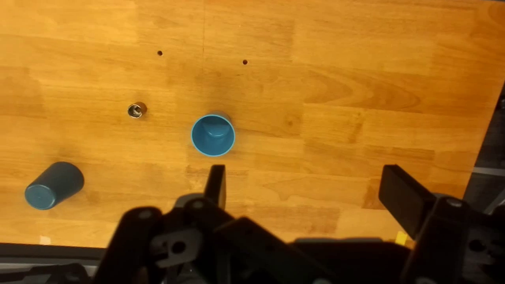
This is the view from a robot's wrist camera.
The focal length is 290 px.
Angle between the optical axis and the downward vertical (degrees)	18
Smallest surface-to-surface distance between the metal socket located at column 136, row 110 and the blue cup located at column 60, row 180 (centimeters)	19.3
